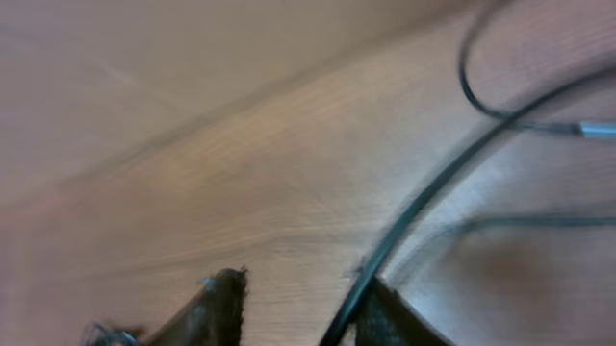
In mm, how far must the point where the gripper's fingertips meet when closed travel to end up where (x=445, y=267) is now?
174

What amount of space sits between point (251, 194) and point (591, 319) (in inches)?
10.95

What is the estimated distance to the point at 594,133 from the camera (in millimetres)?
198

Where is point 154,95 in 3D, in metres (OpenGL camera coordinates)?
(-0.159, 0.080, -0.327)

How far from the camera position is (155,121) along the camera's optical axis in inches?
14.94

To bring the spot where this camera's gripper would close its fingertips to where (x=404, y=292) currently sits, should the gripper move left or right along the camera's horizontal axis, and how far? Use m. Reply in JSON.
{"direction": "right", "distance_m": 0.077}

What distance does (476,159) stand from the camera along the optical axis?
230mm

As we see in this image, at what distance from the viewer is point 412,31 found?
0.887 feet

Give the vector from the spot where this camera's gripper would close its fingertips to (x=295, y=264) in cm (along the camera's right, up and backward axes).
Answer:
(-0.9, -5.3, -19.7)

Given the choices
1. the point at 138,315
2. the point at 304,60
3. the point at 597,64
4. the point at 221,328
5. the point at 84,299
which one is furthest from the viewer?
the point at 84,299

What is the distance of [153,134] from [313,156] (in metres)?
0.236

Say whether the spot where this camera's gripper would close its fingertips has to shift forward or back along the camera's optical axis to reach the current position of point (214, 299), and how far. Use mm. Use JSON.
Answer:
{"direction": "back", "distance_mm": 24}

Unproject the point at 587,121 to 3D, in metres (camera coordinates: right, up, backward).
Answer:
(0.184, 0.032, -0.201)

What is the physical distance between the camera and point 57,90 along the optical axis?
0.984 ft

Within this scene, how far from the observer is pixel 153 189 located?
16.42 inches

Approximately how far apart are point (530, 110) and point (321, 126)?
6.51 inches

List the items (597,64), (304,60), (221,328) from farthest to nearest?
(304,60) → (597,64) → (221,328)

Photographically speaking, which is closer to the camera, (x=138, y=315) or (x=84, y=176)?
(x=138, y=315)

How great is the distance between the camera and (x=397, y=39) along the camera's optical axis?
276 millimetres

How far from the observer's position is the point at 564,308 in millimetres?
193

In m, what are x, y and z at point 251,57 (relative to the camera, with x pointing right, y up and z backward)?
(-0.050, 0.106, -0.288)

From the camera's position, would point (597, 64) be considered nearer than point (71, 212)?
Yes

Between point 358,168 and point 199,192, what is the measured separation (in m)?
0.199

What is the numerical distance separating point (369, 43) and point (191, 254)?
11.73 inches

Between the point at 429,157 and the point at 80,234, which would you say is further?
the point at 80,234

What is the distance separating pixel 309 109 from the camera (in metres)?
0.311

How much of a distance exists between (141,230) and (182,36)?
10.91 inches
